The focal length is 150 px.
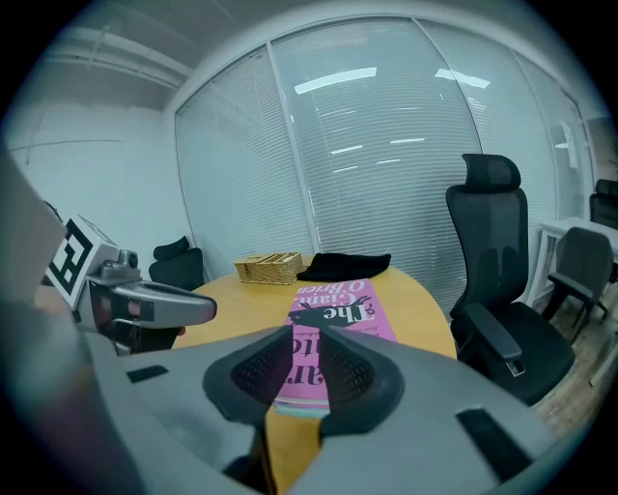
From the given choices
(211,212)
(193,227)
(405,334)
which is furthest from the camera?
(193,227)

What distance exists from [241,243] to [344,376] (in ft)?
3.367

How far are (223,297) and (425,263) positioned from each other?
1015mm

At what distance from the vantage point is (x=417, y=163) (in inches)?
22.53

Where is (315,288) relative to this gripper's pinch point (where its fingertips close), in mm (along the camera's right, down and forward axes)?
(19, 28, 205)

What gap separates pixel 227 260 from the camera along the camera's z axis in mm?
1044

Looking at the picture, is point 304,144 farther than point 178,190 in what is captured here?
No

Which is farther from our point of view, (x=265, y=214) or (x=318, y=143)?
(x=265, y=214)

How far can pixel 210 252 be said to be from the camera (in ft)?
3.517

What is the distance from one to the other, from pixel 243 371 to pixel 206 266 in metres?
1.402

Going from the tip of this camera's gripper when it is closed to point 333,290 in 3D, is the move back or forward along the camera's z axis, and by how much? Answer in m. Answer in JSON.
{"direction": "forward", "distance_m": 0.183}

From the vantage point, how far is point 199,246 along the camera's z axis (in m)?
1.087

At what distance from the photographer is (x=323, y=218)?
2.566 ft

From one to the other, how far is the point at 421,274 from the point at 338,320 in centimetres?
79.8

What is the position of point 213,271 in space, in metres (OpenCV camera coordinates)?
(-0.826, 0.172, 1.122)

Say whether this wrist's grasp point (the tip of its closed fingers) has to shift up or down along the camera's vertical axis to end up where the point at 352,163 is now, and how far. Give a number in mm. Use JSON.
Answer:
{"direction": "up", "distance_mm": 495}

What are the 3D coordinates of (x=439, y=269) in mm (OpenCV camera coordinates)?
(758, 105, 685)

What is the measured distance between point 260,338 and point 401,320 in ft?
0.882

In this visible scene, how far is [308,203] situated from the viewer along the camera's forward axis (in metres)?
0.768

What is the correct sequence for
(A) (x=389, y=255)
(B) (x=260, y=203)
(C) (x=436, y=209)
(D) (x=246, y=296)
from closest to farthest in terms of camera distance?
1. (A) (x=389, y=255)
2. (D) (x=246, y=296)
3. (C) (x=436, y=209)
4. (B) (x=260, y=203)

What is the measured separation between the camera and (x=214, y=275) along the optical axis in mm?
1135

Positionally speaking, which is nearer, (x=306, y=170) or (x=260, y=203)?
(x=306, y=170)

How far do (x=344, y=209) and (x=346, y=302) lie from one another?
597mm

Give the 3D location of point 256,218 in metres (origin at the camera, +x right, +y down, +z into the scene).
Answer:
(-0.337, -0.209, 0.878)

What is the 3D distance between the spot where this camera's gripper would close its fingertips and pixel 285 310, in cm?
28.6

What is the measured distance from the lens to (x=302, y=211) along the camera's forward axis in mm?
797

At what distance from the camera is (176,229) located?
100.2cm
